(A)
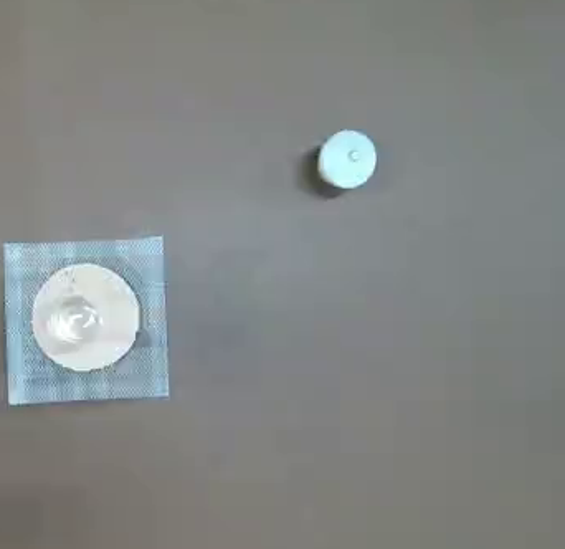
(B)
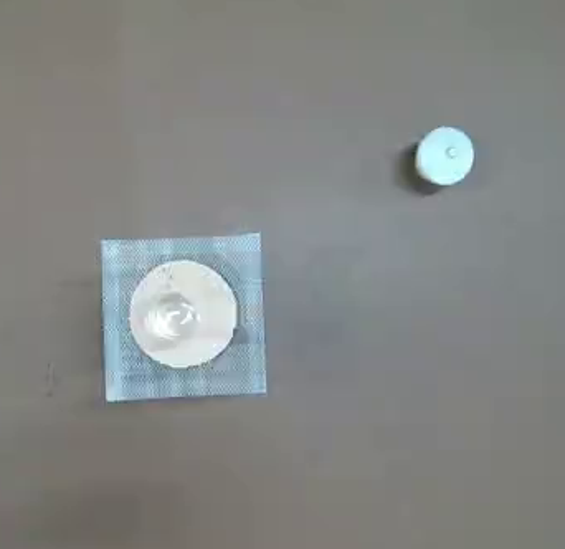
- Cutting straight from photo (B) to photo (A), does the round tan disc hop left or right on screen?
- Left.
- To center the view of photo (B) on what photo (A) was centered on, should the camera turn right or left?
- Right.
